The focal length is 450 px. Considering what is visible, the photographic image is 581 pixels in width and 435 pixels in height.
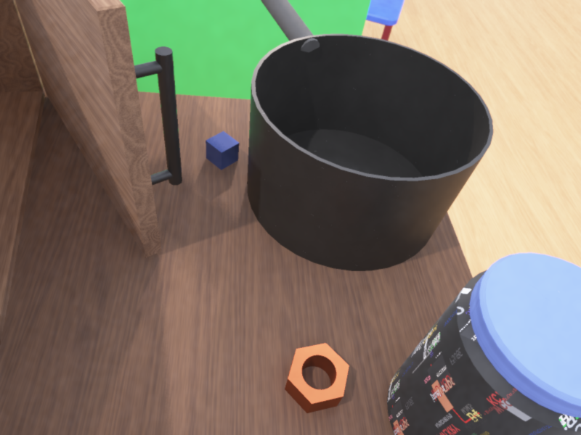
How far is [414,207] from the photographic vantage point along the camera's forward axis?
0.33 m

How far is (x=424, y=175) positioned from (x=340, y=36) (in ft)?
0.55

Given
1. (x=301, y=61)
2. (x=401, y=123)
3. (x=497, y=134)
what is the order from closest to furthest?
(x=301, y=61) → (x=401, y=123) → (x=497, y=134)

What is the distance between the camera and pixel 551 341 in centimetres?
19.9

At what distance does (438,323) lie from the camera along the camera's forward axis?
25.4 cm

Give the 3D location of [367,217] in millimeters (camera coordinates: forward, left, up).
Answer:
(333, -57, 0)

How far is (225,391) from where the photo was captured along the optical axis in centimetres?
30.9

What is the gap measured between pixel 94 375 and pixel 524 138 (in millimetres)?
2302

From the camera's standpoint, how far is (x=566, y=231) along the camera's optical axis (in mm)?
1774

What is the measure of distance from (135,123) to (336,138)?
0.902 ft

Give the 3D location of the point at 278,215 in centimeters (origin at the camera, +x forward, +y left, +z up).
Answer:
(37.5, 1.0, 0.2)

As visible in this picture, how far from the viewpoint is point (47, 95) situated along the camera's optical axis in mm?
482

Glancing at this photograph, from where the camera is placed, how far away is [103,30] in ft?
0.73

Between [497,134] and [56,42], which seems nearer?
[56,42]

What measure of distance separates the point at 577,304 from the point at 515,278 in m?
0.03

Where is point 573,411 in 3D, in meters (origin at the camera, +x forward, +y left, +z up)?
(0.188, -0.119, -0.082)

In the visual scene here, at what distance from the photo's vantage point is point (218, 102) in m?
0.52

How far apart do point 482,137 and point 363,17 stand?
51.8cm

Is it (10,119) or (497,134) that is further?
(497,134)

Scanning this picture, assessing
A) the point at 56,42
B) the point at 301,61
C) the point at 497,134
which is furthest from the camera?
the point at 497,134

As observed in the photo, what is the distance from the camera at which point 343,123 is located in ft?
1.65

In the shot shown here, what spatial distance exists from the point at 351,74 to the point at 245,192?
0.17 meters
